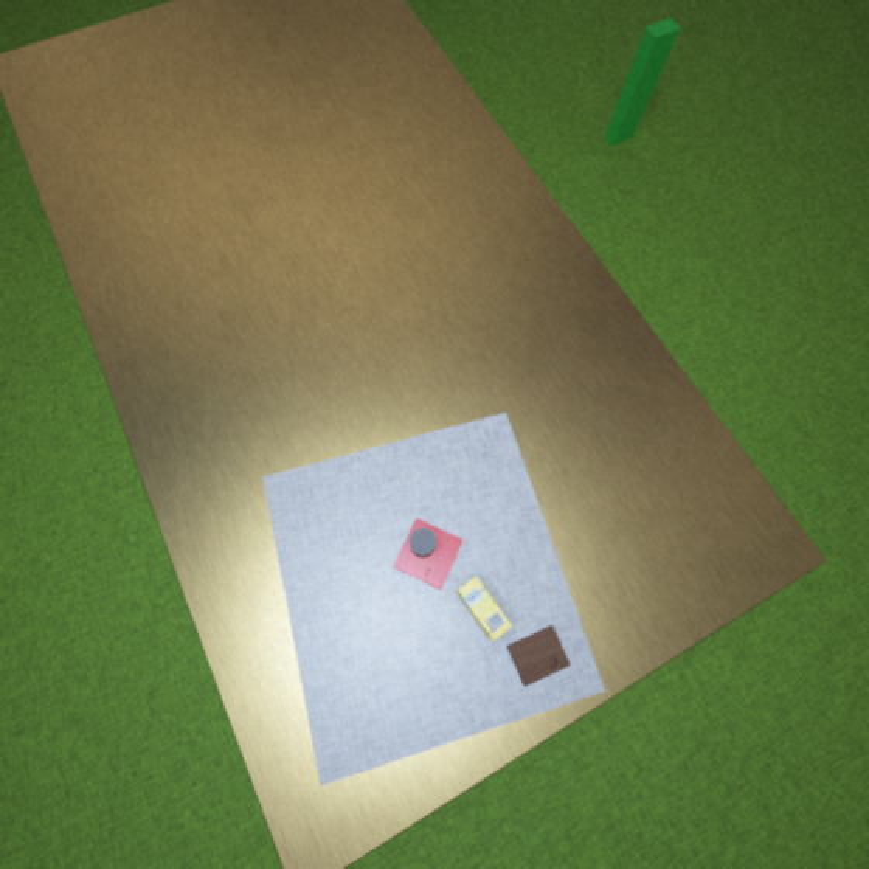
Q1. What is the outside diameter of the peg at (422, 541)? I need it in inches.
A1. about 1.3 inches

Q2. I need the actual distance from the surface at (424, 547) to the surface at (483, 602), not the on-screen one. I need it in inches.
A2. about 3.8 inches

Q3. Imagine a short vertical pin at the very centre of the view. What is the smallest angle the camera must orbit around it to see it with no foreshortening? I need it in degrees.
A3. about 71°

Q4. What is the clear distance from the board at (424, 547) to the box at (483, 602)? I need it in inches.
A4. about 0.7 inches

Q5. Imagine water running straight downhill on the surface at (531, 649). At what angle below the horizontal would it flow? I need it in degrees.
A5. about 0°

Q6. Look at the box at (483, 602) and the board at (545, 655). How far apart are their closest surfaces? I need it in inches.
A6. about 0.8 inches

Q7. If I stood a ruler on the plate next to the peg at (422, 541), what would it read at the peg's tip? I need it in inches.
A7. about 1.2 inches

